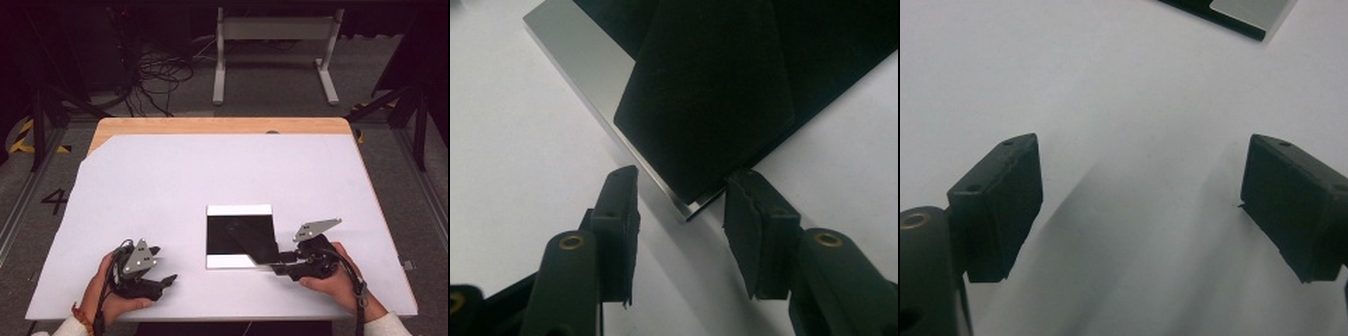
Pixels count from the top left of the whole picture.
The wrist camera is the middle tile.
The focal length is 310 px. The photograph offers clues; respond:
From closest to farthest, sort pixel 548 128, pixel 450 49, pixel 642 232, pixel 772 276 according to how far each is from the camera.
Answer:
pixel 772 276 → pixel 642 232 → pixel 548 128 → pixel 450 49

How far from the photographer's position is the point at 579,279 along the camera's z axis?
0.06 metres

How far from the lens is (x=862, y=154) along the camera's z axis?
0.378 ft

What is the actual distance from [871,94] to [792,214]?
8.5cm

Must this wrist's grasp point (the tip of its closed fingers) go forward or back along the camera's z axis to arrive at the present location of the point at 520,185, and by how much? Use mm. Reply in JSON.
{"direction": "forward", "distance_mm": 25}

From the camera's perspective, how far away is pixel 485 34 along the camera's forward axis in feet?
0.61

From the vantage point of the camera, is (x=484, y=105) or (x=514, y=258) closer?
(x=514, y=258)

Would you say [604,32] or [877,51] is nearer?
[877,51]

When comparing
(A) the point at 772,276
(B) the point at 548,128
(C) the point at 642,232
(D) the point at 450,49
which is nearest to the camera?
(A) the point at 772,276

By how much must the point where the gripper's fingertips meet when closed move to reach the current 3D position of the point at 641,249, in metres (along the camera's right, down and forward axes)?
(-0.015, 0.025, 0.004)

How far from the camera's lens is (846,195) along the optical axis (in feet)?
0.36

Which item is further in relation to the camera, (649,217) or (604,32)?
(604,32)

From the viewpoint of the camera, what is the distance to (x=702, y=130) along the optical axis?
0.334ft

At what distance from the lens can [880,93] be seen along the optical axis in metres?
0.12

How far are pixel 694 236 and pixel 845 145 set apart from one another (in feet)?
0.22

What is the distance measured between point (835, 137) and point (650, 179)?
7.2cm

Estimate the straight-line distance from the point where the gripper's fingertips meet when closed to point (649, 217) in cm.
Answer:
2.0

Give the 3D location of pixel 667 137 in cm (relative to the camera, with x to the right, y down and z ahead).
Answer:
(-0.2, -1.1, 10.7)

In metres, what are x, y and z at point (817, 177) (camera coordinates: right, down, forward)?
(0.053, 0.003, 0.115)

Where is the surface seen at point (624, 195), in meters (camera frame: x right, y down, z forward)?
(-0.013, 0.007, 0.080)

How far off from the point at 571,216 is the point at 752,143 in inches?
3.13

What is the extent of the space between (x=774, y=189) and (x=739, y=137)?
0.03 m

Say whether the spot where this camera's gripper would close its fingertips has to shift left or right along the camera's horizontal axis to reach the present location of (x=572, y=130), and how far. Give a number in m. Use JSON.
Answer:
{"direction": "left", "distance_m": 0.051}

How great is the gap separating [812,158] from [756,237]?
0.06 meters

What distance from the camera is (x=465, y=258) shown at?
12.9 centimetres

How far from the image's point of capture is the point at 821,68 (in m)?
0.13

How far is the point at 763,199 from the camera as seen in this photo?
7.5cm
